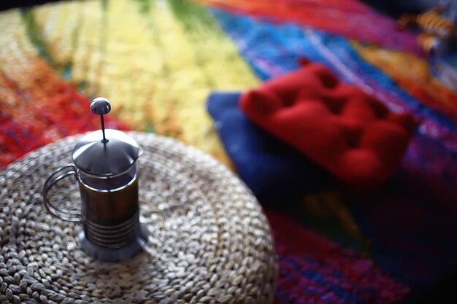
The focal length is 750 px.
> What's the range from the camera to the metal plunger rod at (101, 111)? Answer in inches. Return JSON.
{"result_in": 35.9}
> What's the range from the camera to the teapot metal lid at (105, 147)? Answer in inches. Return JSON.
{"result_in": 36.6}
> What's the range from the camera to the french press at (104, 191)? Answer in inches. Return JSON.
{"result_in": 36.9}
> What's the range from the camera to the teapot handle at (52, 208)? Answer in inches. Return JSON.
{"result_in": 39.8}
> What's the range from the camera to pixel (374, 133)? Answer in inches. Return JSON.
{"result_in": 53.1}
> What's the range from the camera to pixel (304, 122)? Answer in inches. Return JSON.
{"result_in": 52.8}
